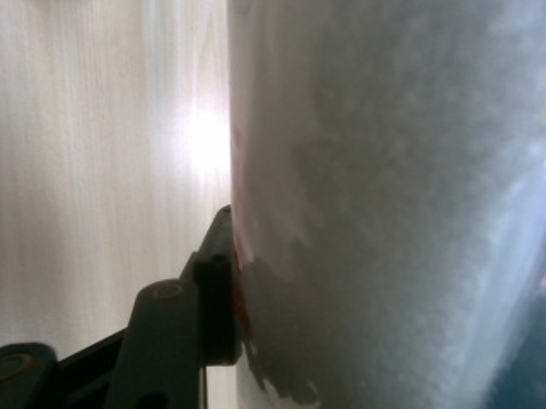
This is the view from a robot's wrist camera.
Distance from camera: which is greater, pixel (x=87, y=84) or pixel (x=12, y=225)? Pixel (x=87, y=84)
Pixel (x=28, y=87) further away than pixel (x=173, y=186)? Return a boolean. False
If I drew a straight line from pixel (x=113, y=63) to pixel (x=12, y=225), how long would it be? 9.6cm
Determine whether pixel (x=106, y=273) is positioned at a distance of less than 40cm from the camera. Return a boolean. True
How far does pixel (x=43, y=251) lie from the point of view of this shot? 16.1cm
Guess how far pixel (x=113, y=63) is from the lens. 19.6cm
